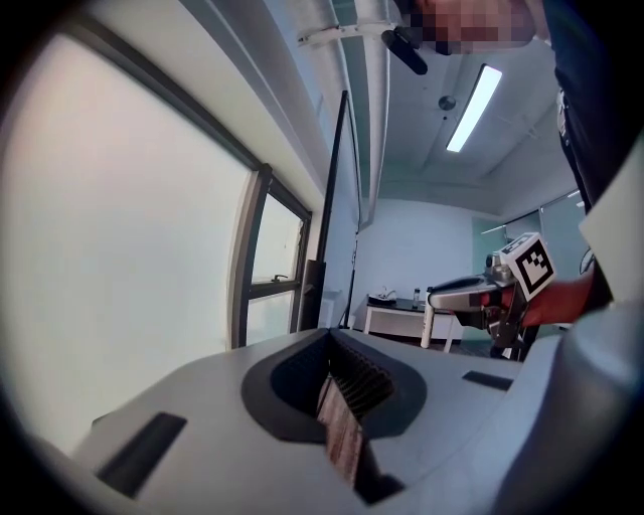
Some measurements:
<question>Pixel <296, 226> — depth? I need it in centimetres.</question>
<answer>Roughly 161.7 cm.</answer>
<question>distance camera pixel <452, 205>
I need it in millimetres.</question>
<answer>Approximately 2147 mm.</answer>
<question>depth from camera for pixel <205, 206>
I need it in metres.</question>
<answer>That's 0.676 m.</answer>
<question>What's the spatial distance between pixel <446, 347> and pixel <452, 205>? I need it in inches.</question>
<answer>90.0 in or so.</answer>
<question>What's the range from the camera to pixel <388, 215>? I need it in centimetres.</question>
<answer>Somewhere near 243.5 cm.</answer>
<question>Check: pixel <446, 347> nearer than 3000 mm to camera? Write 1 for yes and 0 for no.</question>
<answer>1</answer>
